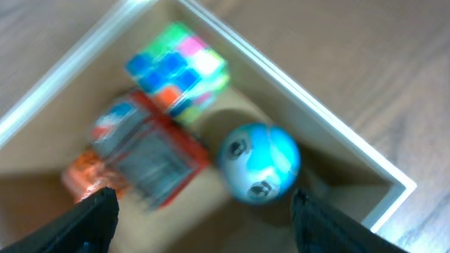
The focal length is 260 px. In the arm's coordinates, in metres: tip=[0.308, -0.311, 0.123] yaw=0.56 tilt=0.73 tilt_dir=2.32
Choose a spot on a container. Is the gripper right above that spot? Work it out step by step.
Container: at (8, 194)
Going straight down, the gripper lands at: (224, 189)
Offset right in the picture ≈ -0.144 m
Offset up in the picture ≈ -0.003 m
Picture right, in the arm's axes = (cos(yaw), sin(yaw)) = (cos(0.56), sin(0.56)) = (0.847, 0.531)
Picture up, in the arm's axes = (-sin(yaw), cos(yaw)) = (-0.531, 0.847)
Move = offset right × picture right + offset up × picture up = -0.144 × (0.847, 0.531) + (-0.003) × (-0.531, 0.847) = (-0.120, -0.079) m
New position = tip + move = (0.308, -0.311) + (-0.120, -0.079) = (0.188, -0.390) m
Distance to move = √((-0.120)² + (-0.079)²) = 0.144 m
Lined up (within 0.02 m)? 0.144 ≥ 0.02, so no
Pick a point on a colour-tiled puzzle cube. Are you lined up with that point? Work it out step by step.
Colour-tiled puzzle cube: at (177, 69)
Going straight down, the gripper lands at: (224, 189)
Offset right in the picture ≈ -0.026 m
Offset up in the picture ≈ 0.083 m
Picture right, in the arm's axes = (cos(yaw), sin(yaw)) = (cos(0.56), sin(0.56)) = (0.847, 0.531)
Picture up, in the arm's axes = (-sin(yaw), cos(yaw)) = (-0.531, 0.847)
Move = offset right × picture right + offset up × picture up = -0.026 × (0.847, 0.531) + 0.083 × (-0.531, 0.847) = (-0.066, 0.056) m
New position = tip + move = (0.308, -0.311) + (-0.066, 0.056) = (0.242, -0.255) m
Distance to move = √((-0.066)² + 0.056²) = 0.087 m
Lined up (within 0.02 m)? 0.087 ≥ 0.02, so no
